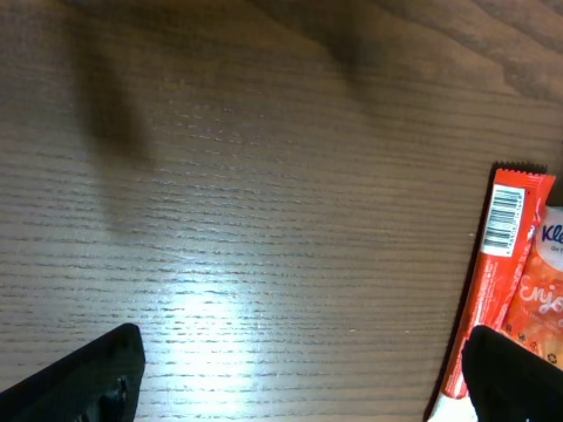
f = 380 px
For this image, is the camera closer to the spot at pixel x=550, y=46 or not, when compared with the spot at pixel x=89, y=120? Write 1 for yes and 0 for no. 0
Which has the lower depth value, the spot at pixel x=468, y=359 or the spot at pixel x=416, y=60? Pretty sure it's the spot at pixel x=468, y=359.
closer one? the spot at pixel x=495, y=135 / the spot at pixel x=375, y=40 The spot at pixel x=375, y=40 is nearer.
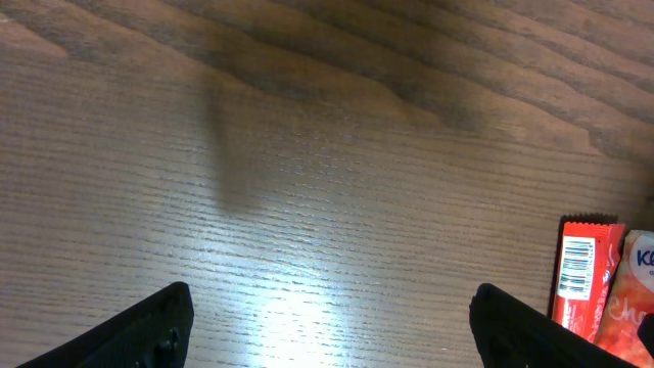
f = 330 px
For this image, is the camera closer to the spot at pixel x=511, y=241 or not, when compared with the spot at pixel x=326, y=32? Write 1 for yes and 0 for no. 0
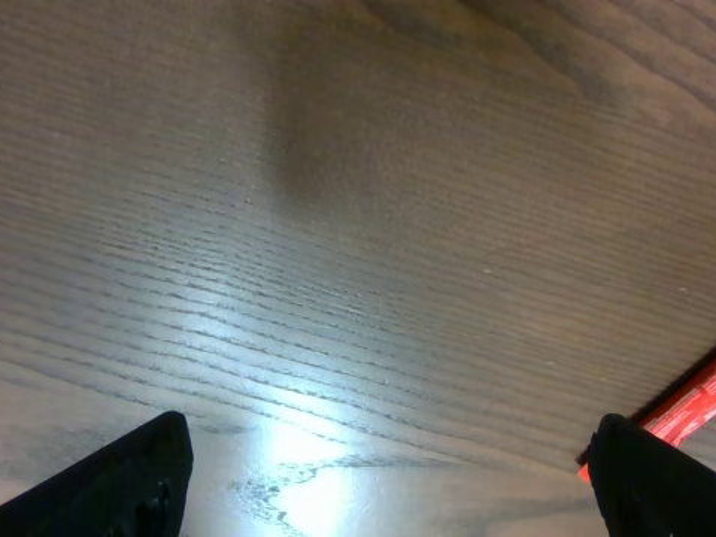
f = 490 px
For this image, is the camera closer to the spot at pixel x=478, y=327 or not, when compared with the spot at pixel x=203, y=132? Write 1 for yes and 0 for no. 0
